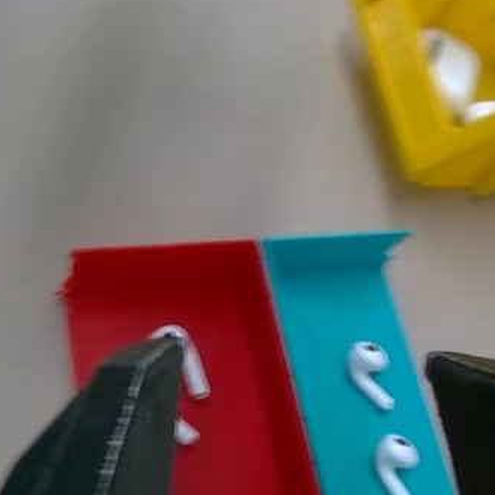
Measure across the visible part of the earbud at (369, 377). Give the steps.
Physical size ~ 2.4 cm
Edge pixels: (365, 342), (372, 401)
Size in the image = sqrt((372 - 365)**2 + (401 - 342)**2) = 59 px
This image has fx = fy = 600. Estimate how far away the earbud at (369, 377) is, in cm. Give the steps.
Distance from the camera = focal length * physical size / size in the image = 600 * 2.4 / 59 = 24.4 cm
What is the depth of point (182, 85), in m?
0.279
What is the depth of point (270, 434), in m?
0.223
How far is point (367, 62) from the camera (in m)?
0.325
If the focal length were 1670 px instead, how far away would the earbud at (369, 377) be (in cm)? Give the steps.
Distance from the camera = focal length * physical size / size in the image = 1670 * 2.4 / 59 = 67.9 cm
